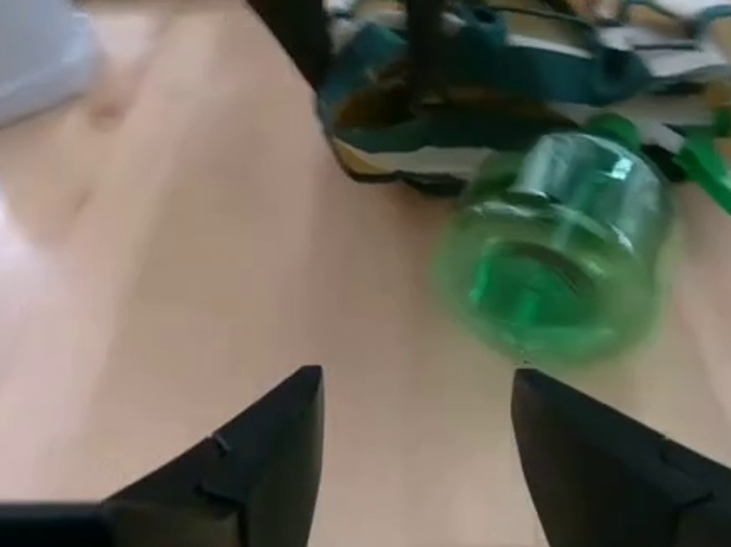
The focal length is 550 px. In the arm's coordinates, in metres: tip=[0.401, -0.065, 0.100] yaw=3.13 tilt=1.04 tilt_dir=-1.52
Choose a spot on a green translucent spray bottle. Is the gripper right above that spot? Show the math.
Green translucent spray bottle: pixel (553, 253)
Going straight down, the gripper lands at: (432, 543)
Gap right in the picture ≈ 0.047 m
Gap up in the picture ≈ 0.078 m
Picture right, in the arm's axes = (cos(yaw), sin(yaw)) = (cos(3.13), sin(3.13)) = (-1.000, 0.012)
Picture up, in the arm's axes = (-sin(yaw), cos(yaw)) = (-0.012, -1.000)
Move = gap right * picture right + gap up * picture up = 0.047 * (-1.000, 0.012) + 0.078 * (-0.012, -1.000) = (-0.048, -0.077) m
Target = tip + move = (0.401, -0.065) + (-0.048, -0.077) = (0.353, -0.142) m
Distance to move = sqrt((-0.048)^2 + (-0.077)^2) = 0.091 m
Lined up (within 0.02 m)? 0.091 >= 0.02, so no
